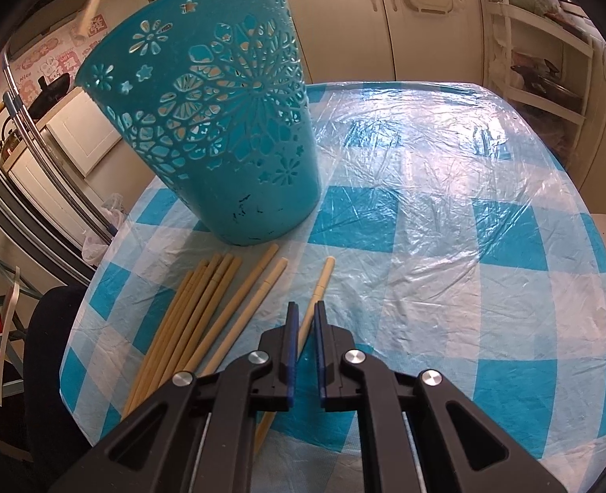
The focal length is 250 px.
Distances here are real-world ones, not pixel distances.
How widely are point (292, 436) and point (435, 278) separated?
0.11 meters

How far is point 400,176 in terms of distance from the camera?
0.569 feet

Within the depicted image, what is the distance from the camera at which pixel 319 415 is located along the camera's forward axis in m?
0.10

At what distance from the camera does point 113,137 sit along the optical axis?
77.2cm

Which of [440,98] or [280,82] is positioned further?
[440,98]

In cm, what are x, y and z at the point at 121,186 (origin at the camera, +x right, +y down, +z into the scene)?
(-86.1, -28.6, 90.0)

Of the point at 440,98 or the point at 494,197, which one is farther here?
the point at 440,98

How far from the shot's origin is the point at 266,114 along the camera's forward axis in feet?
0.34

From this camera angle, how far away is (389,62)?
70.7 centimetres

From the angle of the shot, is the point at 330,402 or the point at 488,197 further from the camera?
the point at 488,197

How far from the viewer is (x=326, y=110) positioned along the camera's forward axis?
0.877ft

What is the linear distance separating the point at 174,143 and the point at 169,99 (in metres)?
0.02

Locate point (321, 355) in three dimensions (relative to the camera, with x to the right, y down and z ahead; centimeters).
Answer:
(0.7, 4.0, 8.3)

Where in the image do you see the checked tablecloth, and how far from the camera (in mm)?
(446,206), 146 mm

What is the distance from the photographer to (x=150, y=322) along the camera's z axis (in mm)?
155

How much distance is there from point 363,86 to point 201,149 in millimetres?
288

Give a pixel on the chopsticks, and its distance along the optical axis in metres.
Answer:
(196, 314), 0.144 metres

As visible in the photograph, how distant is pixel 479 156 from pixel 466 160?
17mm

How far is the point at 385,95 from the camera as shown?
259 mm
